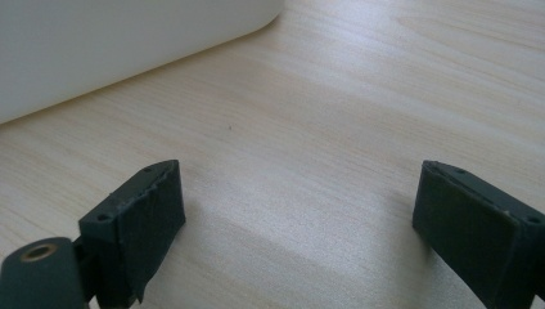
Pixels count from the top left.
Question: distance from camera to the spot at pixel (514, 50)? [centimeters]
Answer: 14.4

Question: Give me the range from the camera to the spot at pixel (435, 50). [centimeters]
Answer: 14.4

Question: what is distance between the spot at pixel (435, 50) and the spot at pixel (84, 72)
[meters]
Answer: 0.178

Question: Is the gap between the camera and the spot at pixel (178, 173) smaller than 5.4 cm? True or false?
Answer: false

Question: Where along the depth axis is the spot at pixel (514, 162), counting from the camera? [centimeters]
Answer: 11.2

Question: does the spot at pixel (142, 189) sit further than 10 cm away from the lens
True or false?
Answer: false

